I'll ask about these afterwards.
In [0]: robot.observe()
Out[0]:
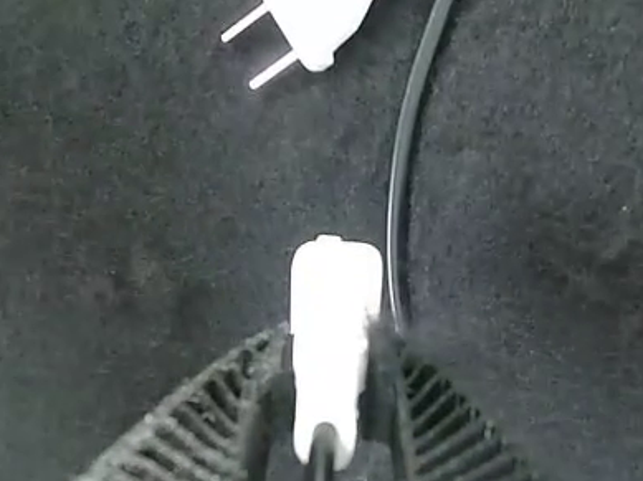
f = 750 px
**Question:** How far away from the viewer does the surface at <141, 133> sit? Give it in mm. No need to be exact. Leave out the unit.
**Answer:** 190

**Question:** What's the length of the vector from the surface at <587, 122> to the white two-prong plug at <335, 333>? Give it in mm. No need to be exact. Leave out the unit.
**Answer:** 87

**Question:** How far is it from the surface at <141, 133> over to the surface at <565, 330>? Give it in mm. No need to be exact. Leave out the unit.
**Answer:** 114

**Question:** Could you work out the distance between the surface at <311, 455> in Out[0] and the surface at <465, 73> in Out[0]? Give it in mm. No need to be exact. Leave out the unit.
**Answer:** 100

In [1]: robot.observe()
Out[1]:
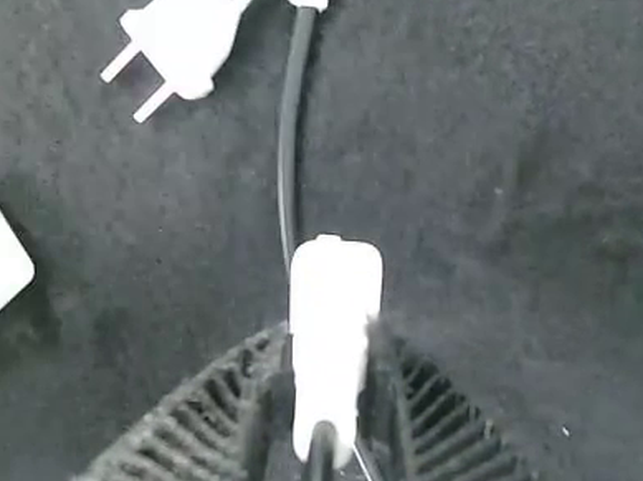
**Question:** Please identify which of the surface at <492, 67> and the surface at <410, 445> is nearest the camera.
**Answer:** surface at <410, 445>

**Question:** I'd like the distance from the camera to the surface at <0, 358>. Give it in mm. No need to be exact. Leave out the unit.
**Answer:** 208

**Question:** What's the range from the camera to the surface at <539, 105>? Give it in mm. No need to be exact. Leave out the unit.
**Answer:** 176

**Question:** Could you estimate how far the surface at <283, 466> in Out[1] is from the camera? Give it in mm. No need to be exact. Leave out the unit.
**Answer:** 194

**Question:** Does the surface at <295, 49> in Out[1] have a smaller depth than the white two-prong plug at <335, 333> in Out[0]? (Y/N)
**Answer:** N

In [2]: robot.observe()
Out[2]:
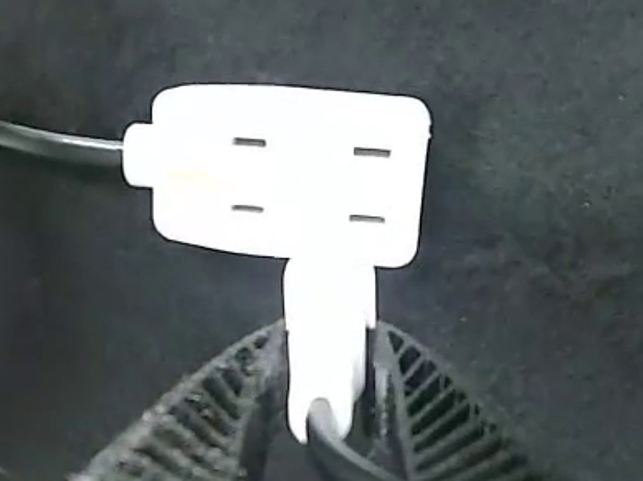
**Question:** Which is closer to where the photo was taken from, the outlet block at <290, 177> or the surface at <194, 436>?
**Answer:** surface at <194, 436>

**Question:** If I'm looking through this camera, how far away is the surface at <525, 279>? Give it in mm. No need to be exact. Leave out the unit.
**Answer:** 151

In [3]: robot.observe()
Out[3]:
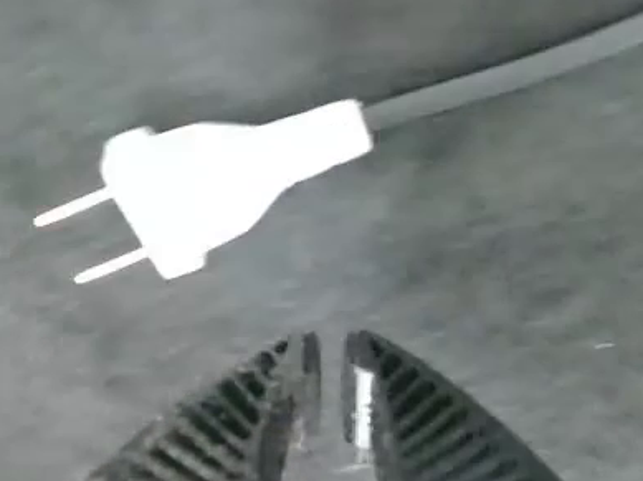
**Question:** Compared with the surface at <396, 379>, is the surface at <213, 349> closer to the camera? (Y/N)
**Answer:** N

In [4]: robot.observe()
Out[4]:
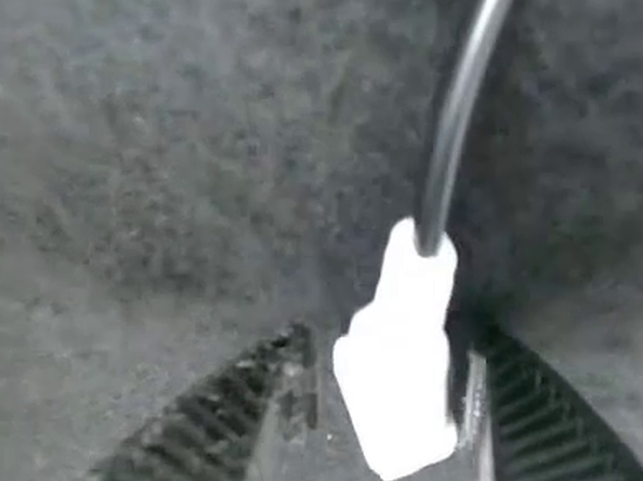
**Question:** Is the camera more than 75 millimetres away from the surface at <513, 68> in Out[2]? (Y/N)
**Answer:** Y

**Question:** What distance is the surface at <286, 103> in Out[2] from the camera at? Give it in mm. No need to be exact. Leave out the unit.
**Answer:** 123

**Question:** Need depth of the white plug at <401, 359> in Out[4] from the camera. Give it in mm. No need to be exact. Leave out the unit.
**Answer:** 110

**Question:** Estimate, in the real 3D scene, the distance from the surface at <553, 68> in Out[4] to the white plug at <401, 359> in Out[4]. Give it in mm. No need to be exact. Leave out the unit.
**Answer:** 47

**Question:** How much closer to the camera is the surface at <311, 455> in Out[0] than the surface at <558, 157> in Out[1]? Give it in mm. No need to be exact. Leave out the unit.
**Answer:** 61

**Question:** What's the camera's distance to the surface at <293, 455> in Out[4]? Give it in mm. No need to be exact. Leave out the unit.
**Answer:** 163

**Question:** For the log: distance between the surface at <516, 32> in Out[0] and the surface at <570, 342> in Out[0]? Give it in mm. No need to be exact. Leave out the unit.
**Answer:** 74

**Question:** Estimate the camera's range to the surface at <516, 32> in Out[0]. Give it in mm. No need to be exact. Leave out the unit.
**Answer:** 171

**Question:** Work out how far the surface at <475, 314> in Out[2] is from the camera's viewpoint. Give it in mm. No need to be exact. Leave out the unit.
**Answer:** 155

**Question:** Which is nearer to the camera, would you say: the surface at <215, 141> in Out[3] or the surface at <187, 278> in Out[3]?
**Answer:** surface at <215, 141> in Out[3]

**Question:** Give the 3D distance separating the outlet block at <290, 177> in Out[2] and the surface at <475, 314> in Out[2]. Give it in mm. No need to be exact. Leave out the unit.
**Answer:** 53

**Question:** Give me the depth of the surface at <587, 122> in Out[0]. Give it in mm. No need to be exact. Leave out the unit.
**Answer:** 170

